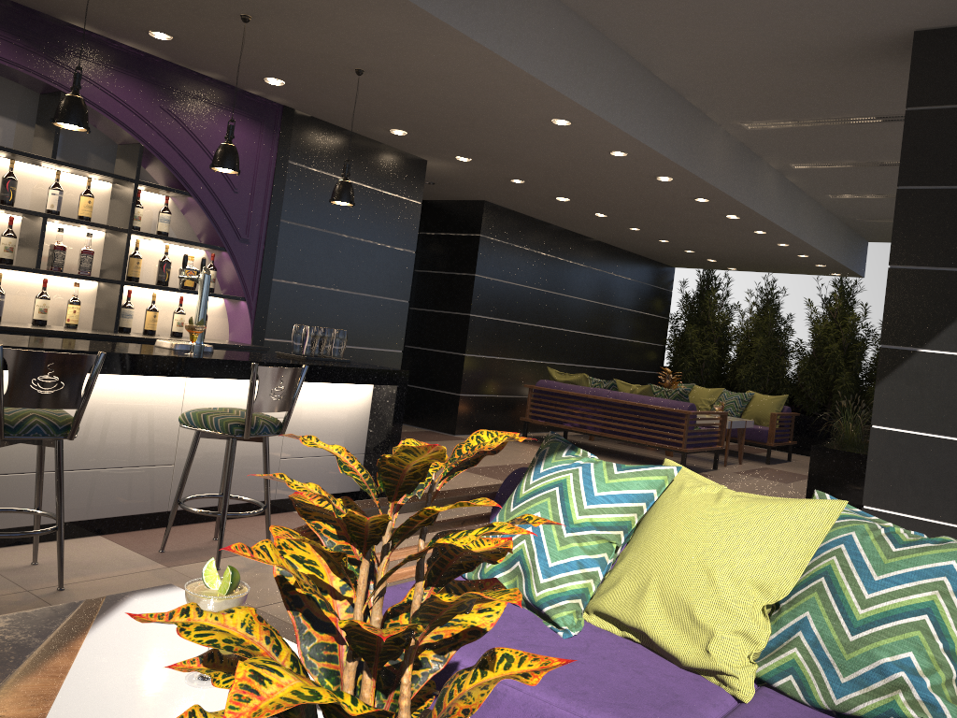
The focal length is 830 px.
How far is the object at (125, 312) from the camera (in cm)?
563.1
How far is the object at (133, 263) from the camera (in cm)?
562.6
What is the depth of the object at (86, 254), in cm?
539.4
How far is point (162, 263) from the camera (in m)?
5.76
